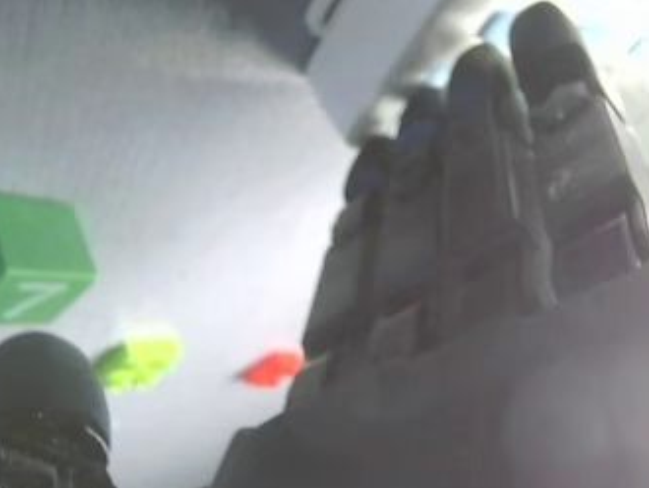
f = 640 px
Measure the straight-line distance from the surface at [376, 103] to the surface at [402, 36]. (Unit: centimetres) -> It comes to 1.9 cm.
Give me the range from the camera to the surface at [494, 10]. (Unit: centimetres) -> Roughly 15.6 cm.
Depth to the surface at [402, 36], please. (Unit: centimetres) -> It's about 15.7 cm away.
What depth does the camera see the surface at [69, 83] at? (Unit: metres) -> I'd say 0.164 m.
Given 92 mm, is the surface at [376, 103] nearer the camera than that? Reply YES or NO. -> NO.
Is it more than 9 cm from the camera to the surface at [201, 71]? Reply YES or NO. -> YES.
